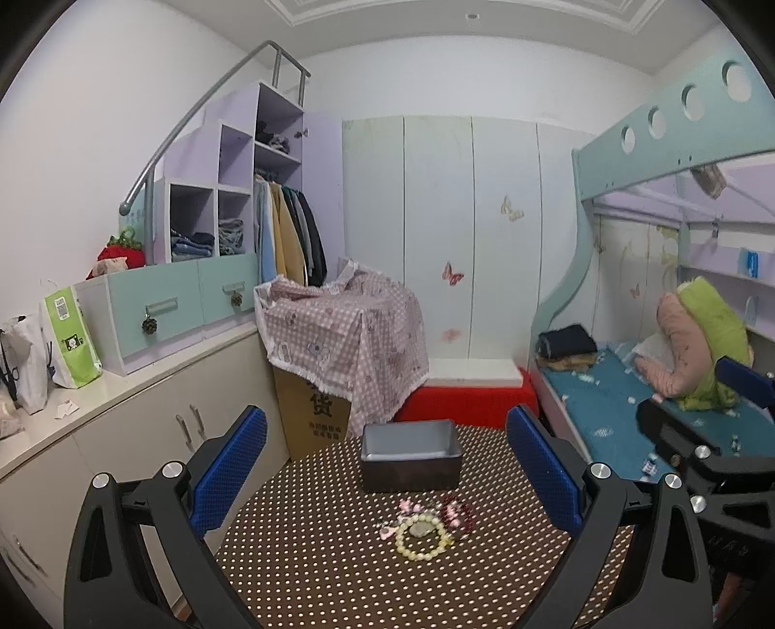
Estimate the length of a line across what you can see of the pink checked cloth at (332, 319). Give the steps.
Actual size ≈ 77.6 cm
Opposite edges: (290, 280), (411, 392)
Size in pixels = √((411 − 290)² + (392 − 280)²) = 165 px
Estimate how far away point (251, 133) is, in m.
1.09
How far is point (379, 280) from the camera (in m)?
1.56
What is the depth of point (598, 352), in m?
1.54
